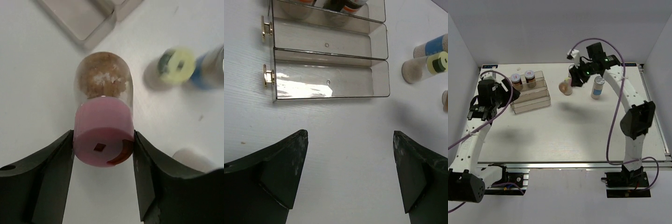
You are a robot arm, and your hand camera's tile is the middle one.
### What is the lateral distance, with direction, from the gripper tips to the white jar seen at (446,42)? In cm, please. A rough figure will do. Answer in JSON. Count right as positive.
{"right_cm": 21}

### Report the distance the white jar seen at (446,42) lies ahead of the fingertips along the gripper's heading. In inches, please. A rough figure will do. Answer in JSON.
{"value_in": 12}

